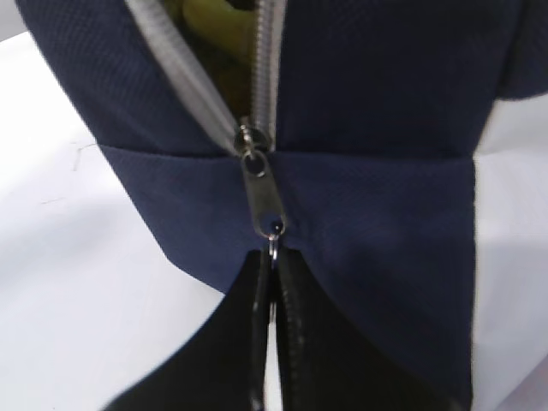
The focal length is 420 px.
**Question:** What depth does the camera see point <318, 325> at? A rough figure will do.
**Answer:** 8 centimeters.

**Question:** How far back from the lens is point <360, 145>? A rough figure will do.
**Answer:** 11 centimeters.

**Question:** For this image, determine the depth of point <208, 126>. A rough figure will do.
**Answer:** 11 centimeters.

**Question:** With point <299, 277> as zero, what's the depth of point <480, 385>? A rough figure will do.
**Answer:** 5 centimeters.

